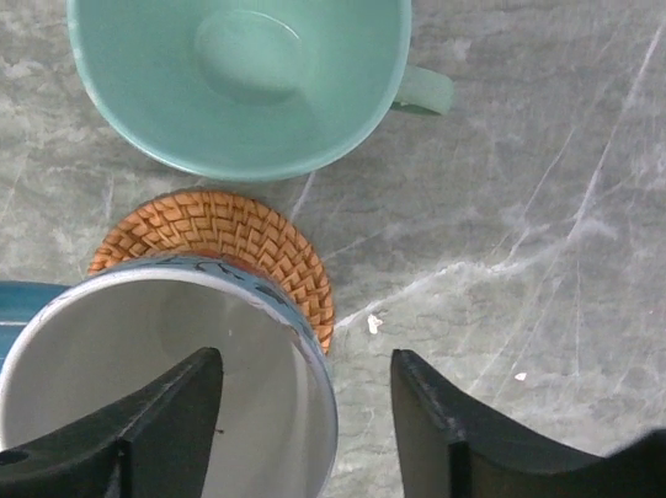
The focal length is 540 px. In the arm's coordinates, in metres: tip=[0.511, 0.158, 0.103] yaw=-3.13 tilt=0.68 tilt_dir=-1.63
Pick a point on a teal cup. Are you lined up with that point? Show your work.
Teal cup: pixel (245, 86)
Where the gripper would land, going straight down: (305, 359)
Error right in the image: about -0.022 m
Error up in the image: about 0.086 m
Image right, in the arm's axes = (cos(yaw), sin(yaw)) = (cos(-3.13), sin(-3.13)) = (-1.000, -0.012)
Image up, in the arm's axes = (-sin(yaw), cos(yaw)) = (0.012, -1.000)
Move = error right * image right + error up * image up = -0.022 * (-1.000, -0.012) + 0.086 * (0.012, -1.000) = (0.023, -0.086) m
New position = tip + move = (0.511, 0.158) + (0.023, -0.086) = (0.534, 0.072) m
Length of the move = sqrt(0.023^2 + (-0.086)^2) = 0.089 m
Lined up (within 0.02 m)? 0.089 >= 0.02, so no
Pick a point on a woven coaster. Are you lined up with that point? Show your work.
Woven coaster: pixel (217, 224)
Where the gripper would land, going straight down: (305, 359)
Error right in the image: about -0.036 m
Error up in the image: about 0.032 m
Image right, in the arm's axes = (cos(yaw), sin(yaw)) = (cos(-3.13), sin(-3.13)) = (-1.000, -0.012)
Image up, in the arm's axes = (-sin(yaw), cos(yaw)) = (0.012, -1.000)
Move = error right * image right + error up * image up = -0.036 * (-1.000, -0.012) + 0.032 * (0.012, -1.000) = (0.036, -0.032) m
New position = tip + move = (0.511, 0.158) + (0.036, -0.032) = (0.547, 0.126) m
Length of the move = sqrt(0.036^2 + (-0.032)^2) = 0.048 m
Lined up (within 0.02 m)? 0.048 >= 0.02, so no
